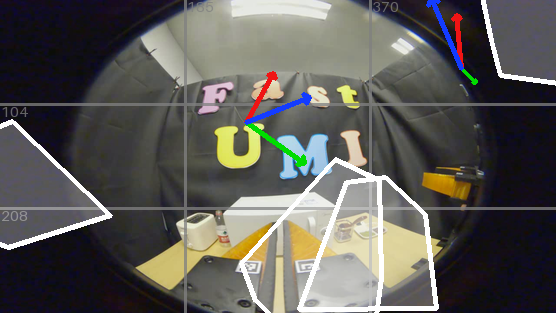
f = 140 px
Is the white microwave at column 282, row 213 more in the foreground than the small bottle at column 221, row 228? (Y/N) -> Y
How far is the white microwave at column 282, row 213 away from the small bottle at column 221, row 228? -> 33.8 cm
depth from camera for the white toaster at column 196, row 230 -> 46.6 cm
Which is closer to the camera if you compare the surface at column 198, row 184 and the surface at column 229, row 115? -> The surface at column 198, row 184
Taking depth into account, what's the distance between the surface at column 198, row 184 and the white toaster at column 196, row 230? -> 41.5 cm
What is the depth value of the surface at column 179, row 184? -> 78.8 cm
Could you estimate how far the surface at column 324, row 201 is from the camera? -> 54.2 cm
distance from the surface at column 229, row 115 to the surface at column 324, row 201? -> 88.5 cm
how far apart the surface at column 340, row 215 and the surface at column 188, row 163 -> 114.9 cm
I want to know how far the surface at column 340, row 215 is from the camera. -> 84.5 cm
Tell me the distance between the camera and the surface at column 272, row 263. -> 6.6 cm
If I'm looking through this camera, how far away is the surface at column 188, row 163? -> 82.2 cm
